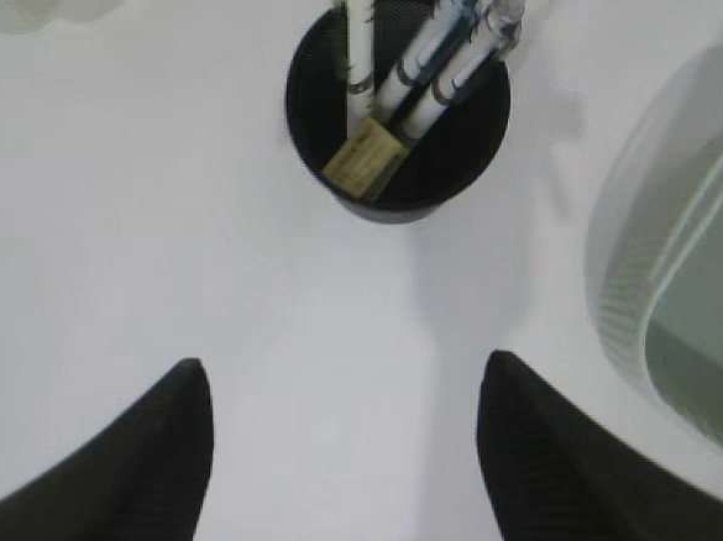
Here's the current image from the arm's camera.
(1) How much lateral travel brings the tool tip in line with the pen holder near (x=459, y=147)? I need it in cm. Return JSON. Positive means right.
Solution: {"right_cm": 5.1}
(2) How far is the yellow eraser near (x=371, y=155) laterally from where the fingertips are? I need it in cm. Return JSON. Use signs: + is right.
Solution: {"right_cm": 1.2}
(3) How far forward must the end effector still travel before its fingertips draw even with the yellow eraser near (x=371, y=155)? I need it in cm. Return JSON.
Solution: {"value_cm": 14.5}
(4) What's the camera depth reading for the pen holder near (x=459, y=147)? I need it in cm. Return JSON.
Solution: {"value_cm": 26.0}
